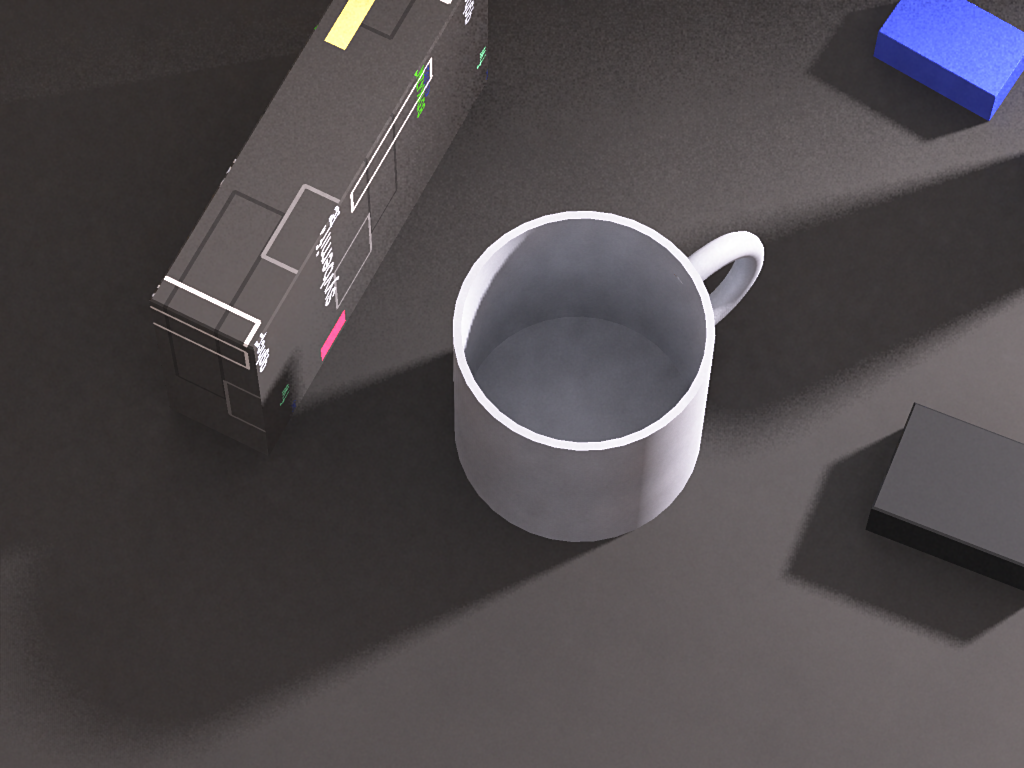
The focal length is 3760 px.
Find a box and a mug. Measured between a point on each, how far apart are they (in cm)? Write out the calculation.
Box: pixel (313, 208), depth ≈ 132.4 cm
Mug: pixel (588, 369), depth ≈ 140.3 cm
Offset in the image plane ≈ 11.3 cm
Depth offset = 140.3 − 132.4 = 7.9 cm
Distance = √(offset in the image plane² + depth offset²) = √(11.3² + 7.9²) = 13.8 cm
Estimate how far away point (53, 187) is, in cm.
143.6
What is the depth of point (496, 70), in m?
1.457
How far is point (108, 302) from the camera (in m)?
1.417
